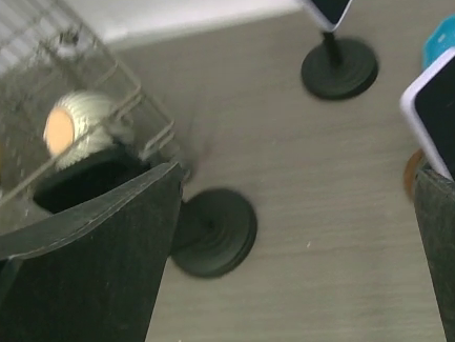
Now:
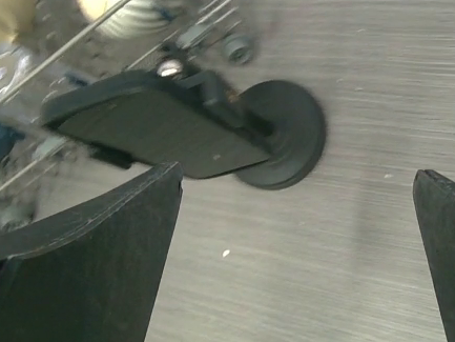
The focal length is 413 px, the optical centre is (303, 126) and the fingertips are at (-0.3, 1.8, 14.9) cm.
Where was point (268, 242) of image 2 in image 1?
[216, 325]
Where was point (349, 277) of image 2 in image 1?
[290, 338]
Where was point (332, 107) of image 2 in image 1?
[258, 201]
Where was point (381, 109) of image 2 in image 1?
[296, 195]
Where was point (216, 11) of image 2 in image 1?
[160, 138]
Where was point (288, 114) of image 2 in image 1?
[223, 212]
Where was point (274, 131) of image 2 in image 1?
[213, 226]
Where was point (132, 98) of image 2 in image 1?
[104, 168]
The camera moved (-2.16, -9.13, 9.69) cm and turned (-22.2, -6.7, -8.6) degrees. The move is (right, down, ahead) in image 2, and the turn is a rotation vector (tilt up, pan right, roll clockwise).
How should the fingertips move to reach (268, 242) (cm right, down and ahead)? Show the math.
Same point in image 1: (216, 325)
Lens distortion: small
Corrected for the turn = (216, 325) rotated by (22.2, 6.7, 8.6) degrees = (257, 140)
Disparity in y = 140 - 242 = -102 px
Pixels from centre = 140 - 126 = 14 px
Depth = (focal length × move down - pixels from centre × move ahead) / disparity = (413 × (-9.13) - 14 × 9.69) / (-102) = (-3770.69 - 135.66) / (-102) = -3906.35 / (-102) = 38.3 cm
Right of the camera = (x - centre x) × depth / focal length = (268 - 303) × 38.3 / 413 = -3.2 cm
Down from the camera = (y - centre y) × depth / focal length = (242 - 126) × 38.3 / 413 = 10.8 cm
From the fingertips = (right, down, depth) - fingertips = (-3.2, 10.8, 38.3) - (-0.3, 1.8, 14.9) = (-2.9, 9.0, 23.4) cm
Between the fingers? no
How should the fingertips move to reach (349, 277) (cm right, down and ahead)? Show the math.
Same point in image 1: (290, 338)
Lens distortion: small
Corrected for the turn = (290, 338) rotated by (22.2, 6.7, 8.6) degrees = (321, 162)
Disparity in y = 162 - 277 = -115 px
Pixels from centre = 162 - 126 = 36 px
Depth = (focal length × move down - pixels from centre × move ahead) / disparity = (413 × (-9.13) - 36 × 9.69) / (-115) = (-3770.69 - 348.84) / (-115) = -4119.53 / (-115) = 35.8 cm
Right of the camera = (x - centre x) × depth / focal length = (349 - 303) × 35.8 / 413 = 4.0 cm
Down from the camera = (y - centre y) × depth / focal length = (277 - 126) × 35.8 / 413 = 13.1 cm
From the fingertips = (right, down, depth) - fingertips = (4.0, 13.1, 35.8) - (-0.3, 1.8, 14.9) = (4.3, 11.3, 20.9) cm
Between the fingers? no
